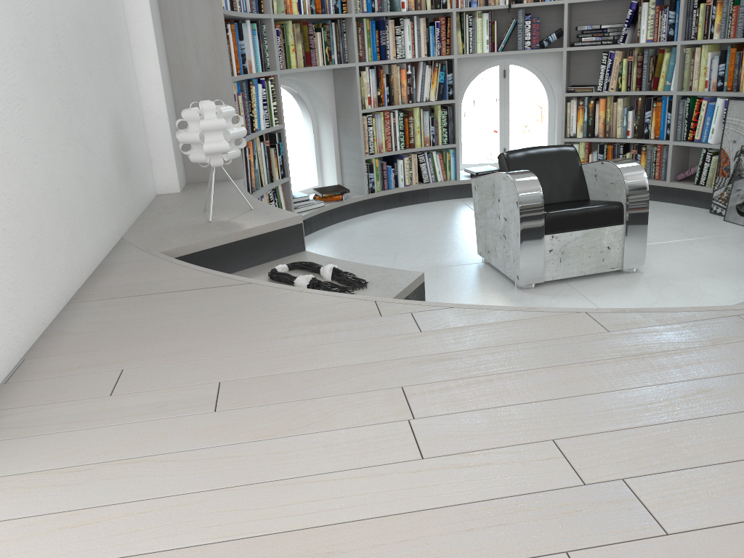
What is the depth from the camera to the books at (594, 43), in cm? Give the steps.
Edge pixels: (570, 44), (618, 41)
True size across the line of sight ~ 41.0 cm
Size in pixels = sqrt((618 - 570)**2 + (44 - 41)**2) = 48 px
Focal length ~ 640 px
Distance from the camera = focal length * true size / size in pixels = 640 * 41.0 / 48 = 546.7 cm
